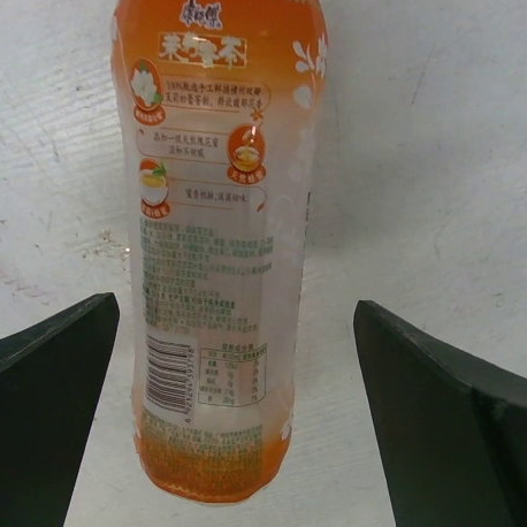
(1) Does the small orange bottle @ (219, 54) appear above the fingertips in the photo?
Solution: Yes.
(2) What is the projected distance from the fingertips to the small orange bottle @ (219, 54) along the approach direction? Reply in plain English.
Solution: Looking down the gripper's axis, the fingertips are behind the small orange bottle by 27mm.
